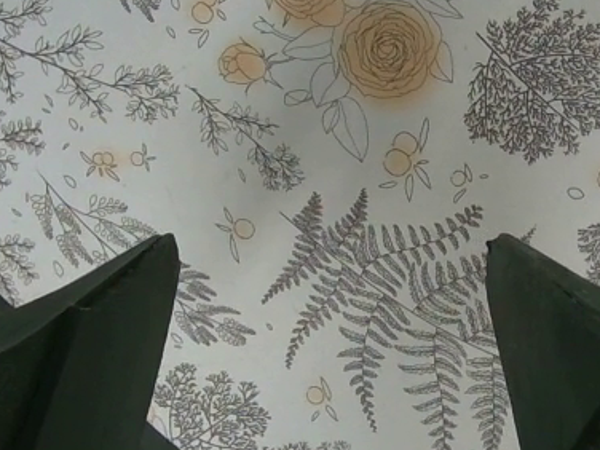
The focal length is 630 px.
What's the distance between point (560, 281) and point (88, 120), in millimeters?
Answer:
206 mm
What depth would a depth sensor at the camera report for point (560, 281), in millimeters?
Answer:
106 mm
Which one is closer up, point (556, 273) or point (401, 275)?
Answer:
Point (556, 273)
